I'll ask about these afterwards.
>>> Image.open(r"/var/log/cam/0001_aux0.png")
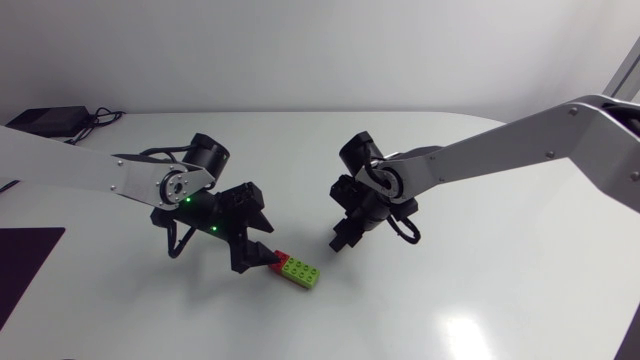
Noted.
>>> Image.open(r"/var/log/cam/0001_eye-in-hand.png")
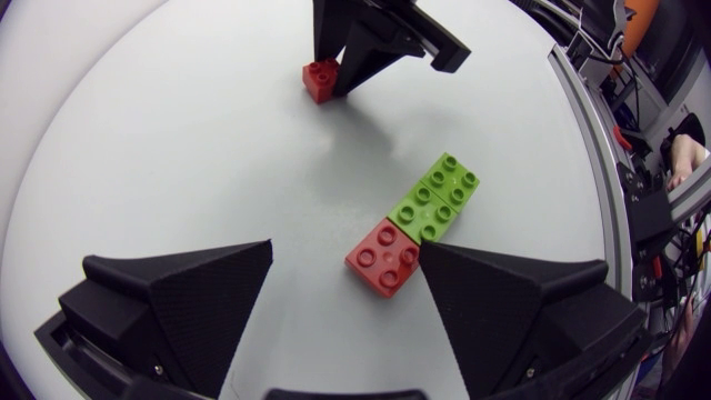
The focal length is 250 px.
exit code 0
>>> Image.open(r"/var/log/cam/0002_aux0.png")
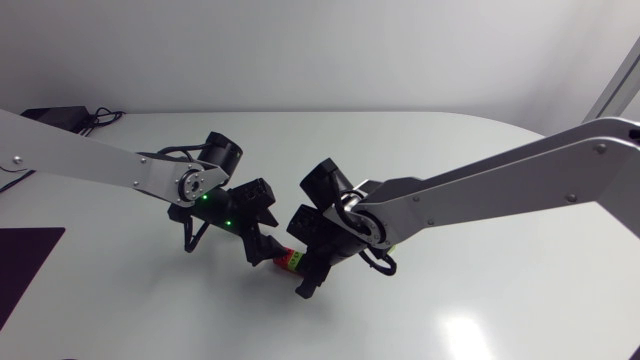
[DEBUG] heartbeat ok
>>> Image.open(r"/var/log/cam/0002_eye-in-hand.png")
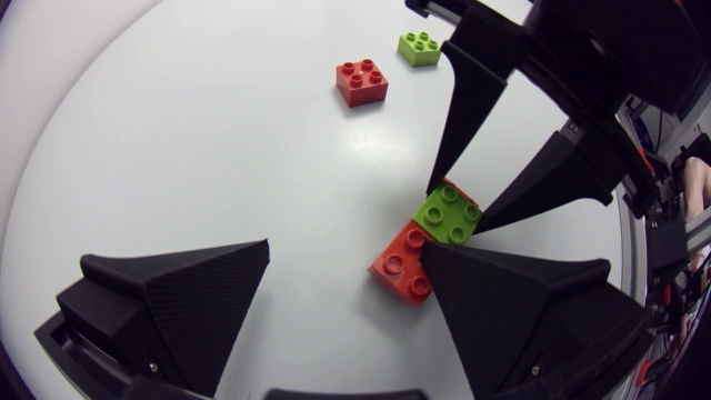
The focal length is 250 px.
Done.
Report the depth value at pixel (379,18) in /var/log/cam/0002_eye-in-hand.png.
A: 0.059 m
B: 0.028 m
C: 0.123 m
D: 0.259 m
D
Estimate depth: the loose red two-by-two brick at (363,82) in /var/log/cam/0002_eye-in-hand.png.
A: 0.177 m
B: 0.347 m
A
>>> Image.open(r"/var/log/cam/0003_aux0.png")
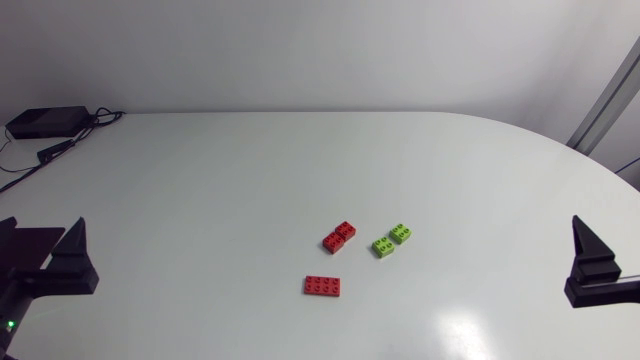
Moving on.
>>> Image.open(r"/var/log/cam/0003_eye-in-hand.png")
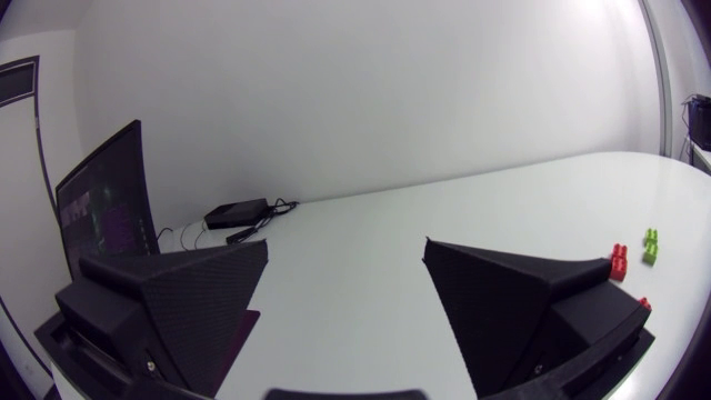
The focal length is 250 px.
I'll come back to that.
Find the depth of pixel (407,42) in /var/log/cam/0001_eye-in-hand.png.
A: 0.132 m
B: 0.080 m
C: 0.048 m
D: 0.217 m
A
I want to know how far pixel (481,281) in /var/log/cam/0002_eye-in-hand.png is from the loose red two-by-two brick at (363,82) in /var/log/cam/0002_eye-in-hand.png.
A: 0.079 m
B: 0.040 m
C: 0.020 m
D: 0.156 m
D
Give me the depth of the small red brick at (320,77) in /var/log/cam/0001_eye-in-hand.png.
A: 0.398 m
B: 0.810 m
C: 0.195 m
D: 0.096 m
C
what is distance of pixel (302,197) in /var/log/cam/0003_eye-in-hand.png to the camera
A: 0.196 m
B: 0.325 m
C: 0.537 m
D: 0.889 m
D
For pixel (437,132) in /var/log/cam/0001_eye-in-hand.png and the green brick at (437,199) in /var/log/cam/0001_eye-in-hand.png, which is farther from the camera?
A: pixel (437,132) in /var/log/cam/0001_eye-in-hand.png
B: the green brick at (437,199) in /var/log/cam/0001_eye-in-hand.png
A
